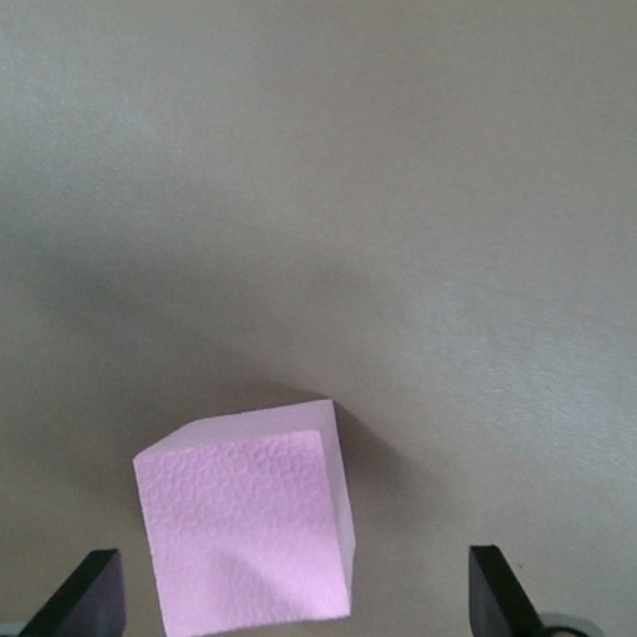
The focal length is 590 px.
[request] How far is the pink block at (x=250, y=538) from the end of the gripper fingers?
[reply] Around 17 millimetres, I'd say.
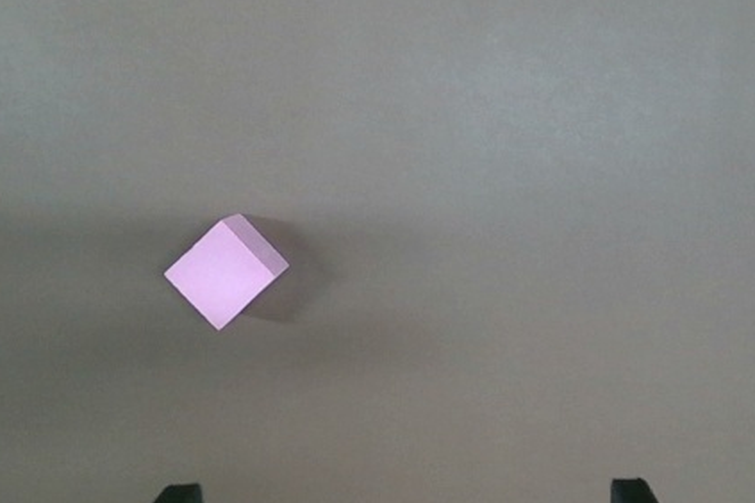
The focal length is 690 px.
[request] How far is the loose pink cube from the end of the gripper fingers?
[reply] Around 390 millimetres, I'd say.
